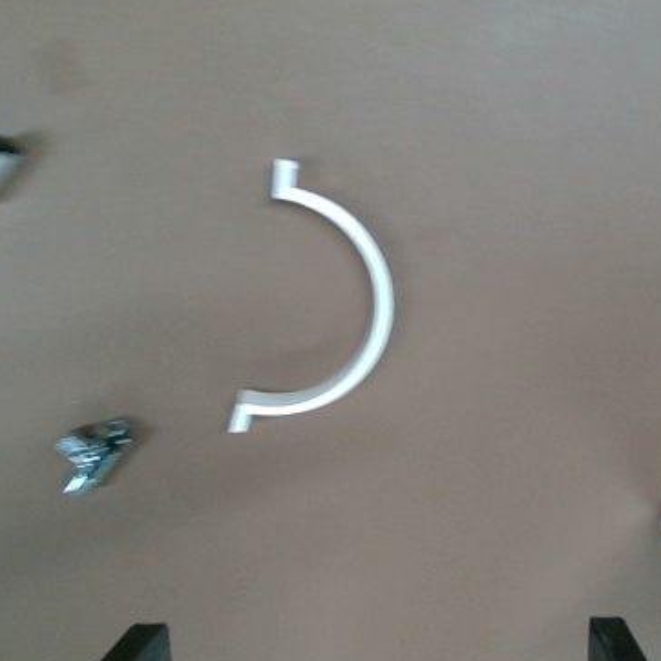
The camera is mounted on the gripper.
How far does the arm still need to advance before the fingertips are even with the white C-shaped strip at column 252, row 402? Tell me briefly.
Approximately 354 millimeters.
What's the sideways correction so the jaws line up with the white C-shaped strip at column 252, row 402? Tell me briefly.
118 millimeters to the left, approximately.
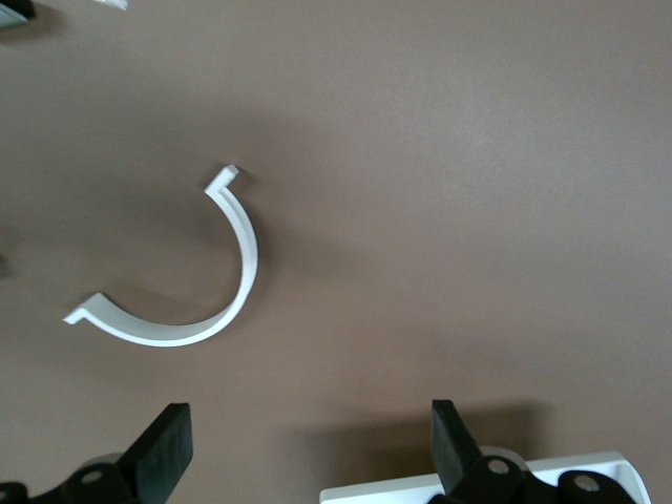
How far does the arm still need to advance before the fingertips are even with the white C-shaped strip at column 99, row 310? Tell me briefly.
Approximately 188 millimeters.
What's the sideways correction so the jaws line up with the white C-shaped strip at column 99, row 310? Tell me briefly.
199 millimeters to the left, approximately.
